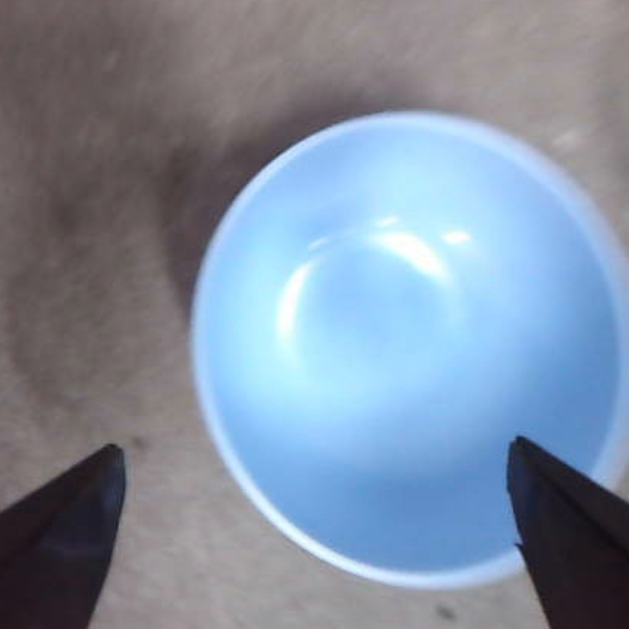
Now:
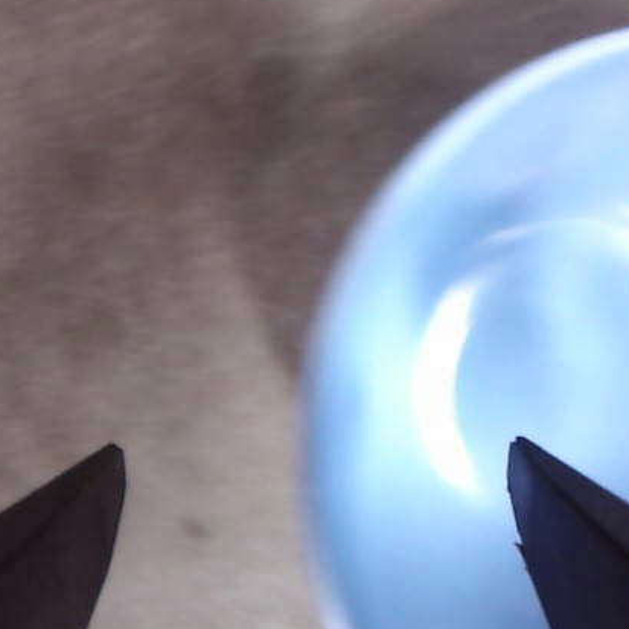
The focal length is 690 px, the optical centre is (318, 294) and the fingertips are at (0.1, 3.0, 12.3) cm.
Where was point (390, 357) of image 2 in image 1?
[257, 316]
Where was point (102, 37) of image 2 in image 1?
[78, 136]
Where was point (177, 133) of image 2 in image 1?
[124, 191]
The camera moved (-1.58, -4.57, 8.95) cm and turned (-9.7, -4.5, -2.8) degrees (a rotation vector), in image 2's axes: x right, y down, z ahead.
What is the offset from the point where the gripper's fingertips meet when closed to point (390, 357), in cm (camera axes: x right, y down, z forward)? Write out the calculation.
Match in image 1: (257, 316)
Lens distortion: small
Corrected for the turn = (257, 316) rotated by (9.7, 4.5, 2.8) degrees = (313, 197)
Disparity in y = 197 - 357 = -160 px
Pixels from centre = 197 - 294 = -97 px
Depth = (focal length * move down - pixels from centre * move ahead) / disparity = (690 * (-4.57) - (-97) * 8.95) / (-160) = (-3153.3 - (-868.15)) / (-160) = -2285.15 / (-160) = 14.3 cm
Right of the camera = (x - centre x) * depth / focal length = (390 - 318) * 14.3 / 690 = 1.5 cm
Down from the camera = (y - centre y) * depth / focal length = (357 - 294) * 14.3 / 690 = 1.3 cm
Offset = (right, down, depth) - fingertips = (1.5, 1.3, 14.3) - (0.1, 3.0, 12.3) = (1.4, -1.7, 2.0) cm
Between the fingers? no
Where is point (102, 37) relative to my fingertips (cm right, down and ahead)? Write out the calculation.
Match in image 1: (78, 136)
Lens distortion: small
Corrected for the turn = (78, 136) rotated by (9.7, 4.5, 2.8) degrees = (137, 1)
Disparity in y = 1 - 37 = -36 px
Pixels from centre = 1 - 294 = -293 px
Depth = (focal length * move down - pixels from centre * move ahead) / disparity = (690 * (-4.57) - (-293) * 8.95) / (-36) = (-3153.3 - (-2622.35)) / (-36) = -530.95 / (-36) = 14.7 cm
Right of the camera = (x - centre x) * depth / focal length = (102 - 318) * 14.7 / 690 = -4.6 cm
Down from the camera = (y - centre y) * depth / focal length = (37 - 294) * 14.7 / 690 = -5.5 cm
Offset = (right, down, depth) - fingertips = (-4.6, -5.5, 14.7) - (0.1, 3.0, 12.3) = (-4.7, -8.5, 2.4) cm
Between the fingers? no
